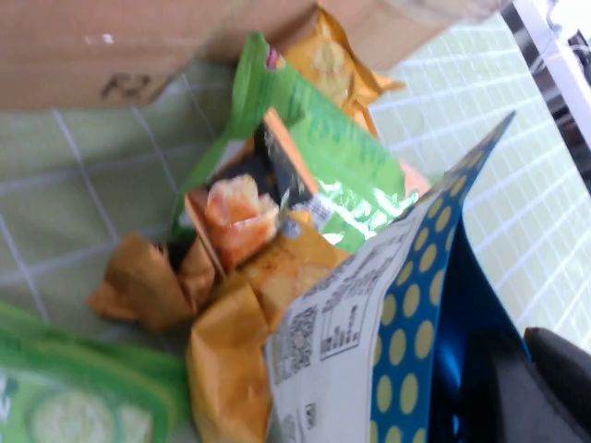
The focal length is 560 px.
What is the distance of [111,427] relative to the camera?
21.6 cm

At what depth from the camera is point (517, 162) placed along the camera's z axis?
24.52 inches

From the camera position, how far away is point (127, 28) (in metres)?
0.215

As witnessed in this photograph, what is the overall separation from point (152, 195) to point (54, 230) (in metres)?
0.055

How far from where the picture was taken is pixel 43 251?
246mm

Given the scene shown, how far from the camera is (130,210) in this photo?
281 mm

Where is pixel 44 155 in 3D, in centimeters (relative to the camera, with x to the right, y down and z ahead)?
(-11.6, -3.5, 26.4)

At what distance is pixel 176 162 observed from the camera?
31.0 centimetres

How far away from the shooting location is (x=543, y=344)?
10.2cm

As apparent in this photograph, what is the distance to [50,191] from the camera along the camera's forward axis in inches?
10.17

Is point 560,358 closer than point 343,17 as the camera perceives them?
Yes

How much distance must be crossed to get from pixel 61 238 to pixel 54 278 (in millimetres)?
19

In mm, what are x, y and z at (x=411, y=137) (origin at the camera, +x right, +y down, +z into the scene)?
(104, -81, 487)

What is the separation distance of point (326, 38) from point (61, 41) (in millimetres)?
179

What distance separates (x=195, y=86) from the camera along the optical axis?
1.123 feet

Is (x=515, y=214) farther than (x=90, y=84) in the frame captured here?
Yes

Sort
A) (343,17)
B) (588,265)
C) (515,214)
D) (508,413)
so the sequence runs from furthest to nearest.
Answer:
(588,265) → (515,214) → (343,17) → (508,413)

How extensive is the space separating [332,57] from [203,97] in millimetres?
84

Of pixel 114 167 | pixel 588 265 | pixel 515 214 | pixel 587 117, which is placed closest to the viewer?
pixel 114 167

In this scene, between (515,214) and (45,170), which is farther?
(515,214)

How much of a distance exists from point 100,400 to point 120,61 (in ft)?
0.451

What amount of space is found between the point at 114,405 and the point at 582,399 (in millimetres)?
181

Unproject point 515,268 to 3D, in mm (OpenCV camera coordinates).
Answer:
(206, 36, 518)
